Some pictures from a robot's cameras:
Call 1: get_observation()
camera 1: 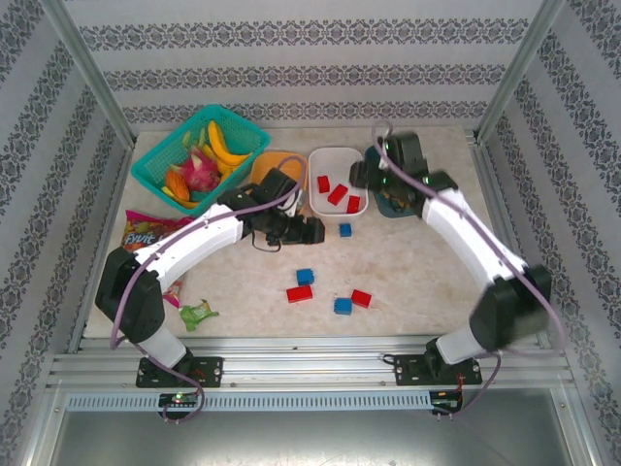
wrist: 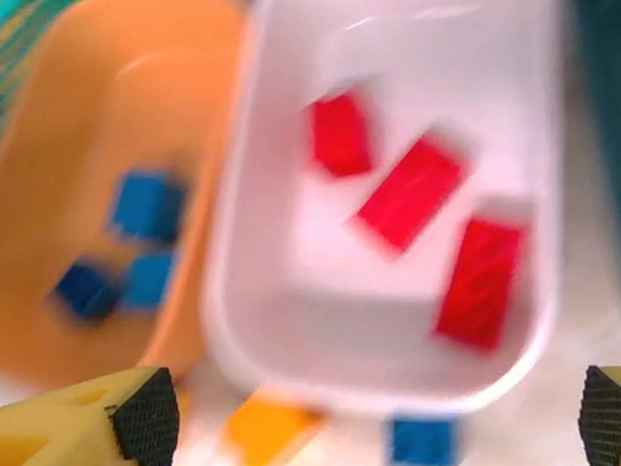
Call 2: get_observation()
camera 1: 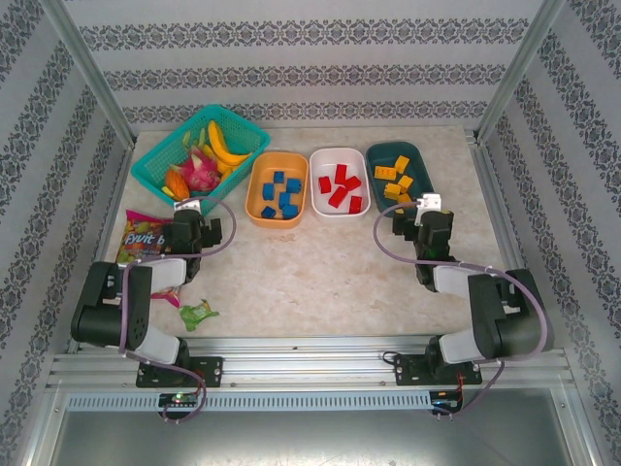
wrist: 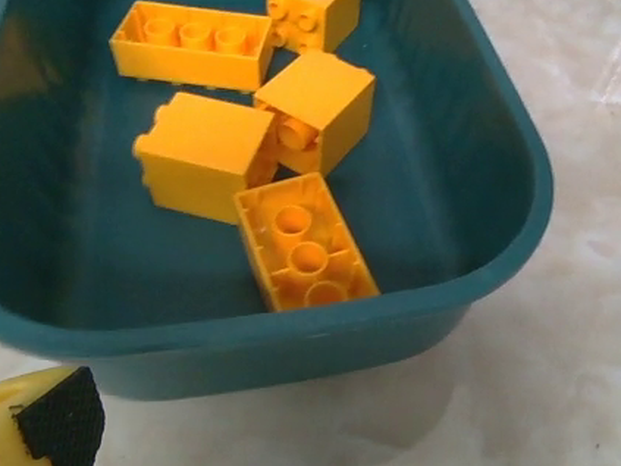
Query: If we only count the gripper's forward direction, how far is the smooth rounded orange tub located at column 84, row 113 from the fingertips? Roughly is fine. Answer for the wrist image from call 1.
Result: About 317 millimeters
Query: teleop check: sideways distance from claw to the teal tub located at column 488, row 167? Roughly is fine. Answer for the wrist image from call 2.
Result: Right: 37 millimeters
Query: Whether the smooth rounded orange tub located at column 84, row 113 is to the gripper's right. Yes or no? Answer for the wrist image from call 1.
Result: No
